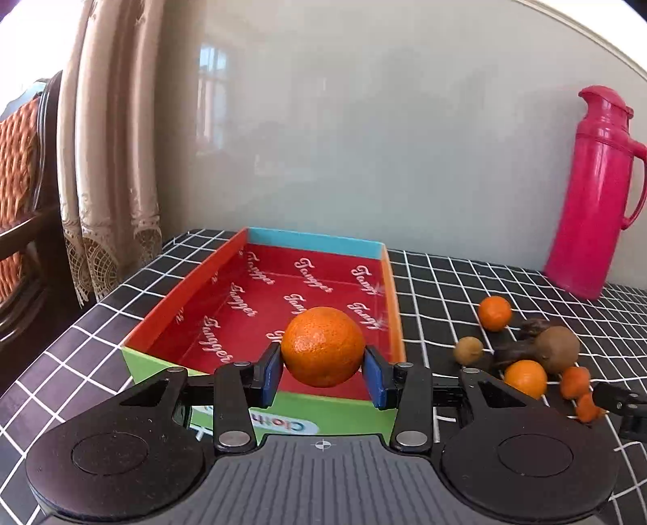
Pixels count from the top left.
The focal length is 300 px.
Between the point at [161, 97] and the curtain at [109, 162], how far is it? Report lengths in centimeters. 17.5 cm.
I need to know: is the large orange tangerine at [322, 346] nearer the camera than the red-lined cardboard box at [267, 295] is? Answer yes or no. Yes.
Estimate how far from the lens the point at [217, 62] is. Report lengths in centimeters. 43.1 cm.
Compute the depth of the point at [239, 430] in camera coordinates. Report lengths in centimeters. 6.4 cm.
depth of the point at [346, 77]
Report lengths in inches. 16.7 in.
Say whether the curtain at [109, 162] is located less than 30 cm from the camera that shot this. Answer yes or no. No.
